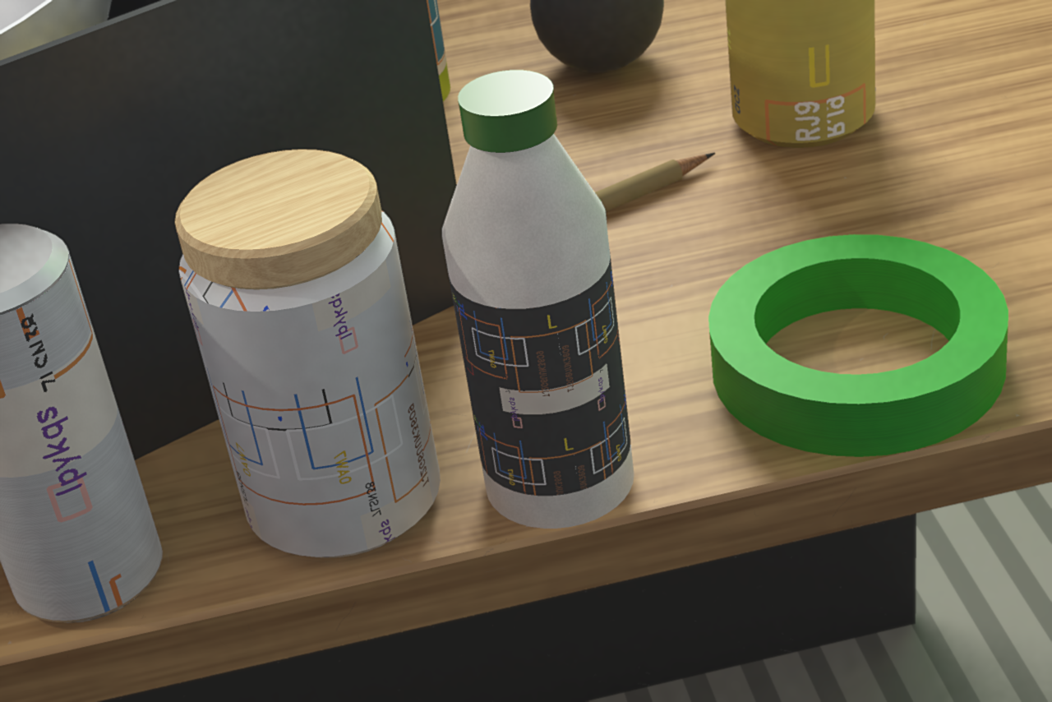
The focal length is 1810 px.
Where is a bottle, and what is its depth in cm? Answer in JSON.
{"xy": [536, 311], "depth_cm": 58.0}
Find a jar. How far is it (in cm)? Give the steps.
Pixel: (309, 351)
Edge pixels: (262, 154), (361, 552)
Size in the image = sqrt((361 - 262)**2 + (552 - 154)**2) = 410 px
Real size ~ 14.1 cm
Depth = focal length * real size / size in the image = 1810 * 14.1 / 410 = 62.2 cm
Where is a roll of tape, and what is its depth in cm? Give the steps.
Pixel: (860, 400)
Edge pixels: (710, 345), (1007, 345)
Size in the image = 1007 - 710 = 297 px
Real size ~ 10.7 cm
Depth = focal length * real size / size in the image = 1810 * 10.7 / 297 = 65.2 cm
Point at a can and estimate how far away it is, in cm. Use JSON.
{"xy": [63, 447], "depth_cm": 58.0}
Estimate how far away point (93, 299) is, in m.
0.654
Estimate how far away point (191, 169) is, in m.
0.655
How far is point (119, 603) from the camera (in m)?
0.620
